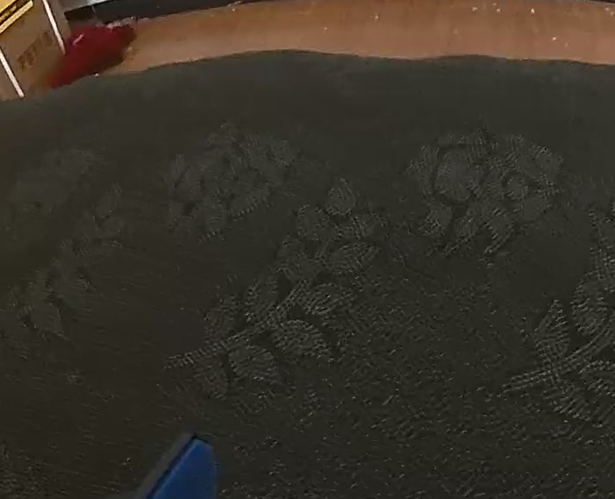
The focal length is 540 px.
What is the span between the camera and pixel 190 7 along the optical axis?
5.272ft

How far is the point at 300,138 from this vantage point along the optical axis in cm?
35.1

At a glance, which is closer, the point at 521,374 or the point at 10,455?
the point at 521,374

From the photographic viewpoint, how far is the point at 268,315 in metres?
0.27

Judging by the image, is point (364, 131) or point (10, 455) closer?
point (10, 455)

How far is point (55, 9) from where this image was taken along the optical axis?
4.675ft

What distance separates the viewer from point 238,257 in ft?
0.97

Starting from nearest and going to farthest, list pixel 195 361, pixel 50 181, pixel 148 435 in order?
1. pixel 148 435
2. pixel 195 361
3. pixel 50 181

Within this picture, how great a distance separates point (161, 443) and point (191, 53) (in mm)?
1368

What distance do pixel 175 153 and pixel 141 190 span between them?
0.04 meters

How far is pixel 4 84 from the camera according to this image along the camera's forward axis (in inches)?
51.67

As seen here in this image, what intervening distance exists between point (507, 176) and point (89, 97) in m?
0.38

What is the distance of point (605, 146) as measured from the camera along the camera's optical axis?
0.30 m

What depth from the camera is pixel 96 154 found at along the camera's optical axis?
1.296ft

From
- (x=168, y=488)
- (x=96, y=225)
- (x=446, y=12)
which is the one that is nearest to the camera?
(x=168, y=488)

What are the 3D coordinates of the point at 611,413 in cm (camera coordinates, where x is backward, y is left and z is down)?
(-19.6, -12.8, 7.1)

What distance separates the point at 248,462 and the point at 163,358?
0.07m

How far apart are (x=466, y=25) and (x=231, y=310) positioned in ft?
4.06

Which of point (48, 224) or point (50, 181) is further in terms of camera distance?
point (50, 181)

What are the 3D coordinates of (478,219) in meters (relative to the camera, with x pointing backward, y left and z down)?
(-0.278, -0.091, -0.017)

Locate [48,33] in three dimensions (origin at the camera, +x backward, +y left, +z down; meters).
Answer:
(-1.427, 0.833, -0.654)

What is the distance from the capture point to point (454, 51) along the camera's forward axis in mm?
1191

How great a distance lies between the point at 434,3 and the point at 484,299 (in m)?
1.34
